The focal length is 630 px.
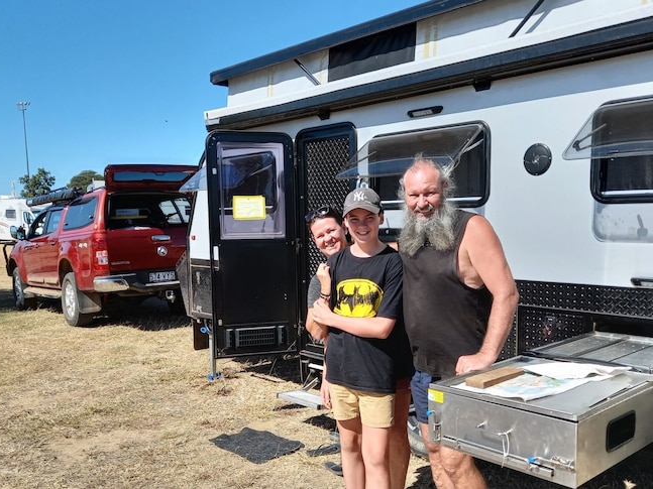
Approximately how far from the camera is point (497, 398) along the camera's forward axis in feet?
6.39

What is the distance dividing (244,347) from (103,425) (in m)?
1.26

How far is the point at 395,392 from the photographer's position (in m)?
2.84

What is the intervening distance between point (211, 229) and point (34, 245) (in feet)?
21.2

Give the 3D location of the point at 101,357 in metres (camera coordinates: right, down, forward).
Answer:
(-2.59, 1.30, 7.37)

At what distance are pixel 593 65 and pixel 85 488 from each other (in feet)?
12.6

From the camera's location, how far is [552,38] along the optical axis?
323 centimetres

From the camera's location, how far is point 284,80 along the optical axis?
5564mm

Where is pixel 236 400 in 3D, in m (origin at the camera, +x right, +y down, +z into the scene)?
(-0.79, 1.38, 5.62)

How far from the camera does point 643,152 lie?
2.83 meters

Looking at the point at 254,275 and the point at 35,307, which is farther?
the point at 35,307

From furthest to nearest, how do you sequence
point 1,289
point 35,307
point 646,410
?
point 1,289 > point 35,307 > point 646,410

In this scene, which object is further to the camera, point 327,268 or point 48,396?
point 48,396

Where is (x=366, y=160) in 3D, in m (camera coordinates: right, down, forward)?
(0.29, -0.59, 4.45)

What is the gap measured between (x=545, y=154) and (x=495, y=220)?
480mm

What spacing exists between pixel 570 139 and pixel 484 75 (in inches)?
25.7

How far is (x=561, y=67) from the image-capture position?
3.32 metres

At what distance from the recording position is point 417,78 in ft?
13.0

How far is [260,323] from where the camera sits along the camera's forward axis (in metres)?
5.35

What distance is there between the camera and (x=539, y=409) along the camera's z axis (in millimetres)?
1825

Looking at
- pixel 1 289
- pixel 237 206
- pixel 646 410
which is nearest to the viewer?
pixel 646 410

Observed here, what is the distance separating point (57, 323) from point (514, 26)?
8279mm
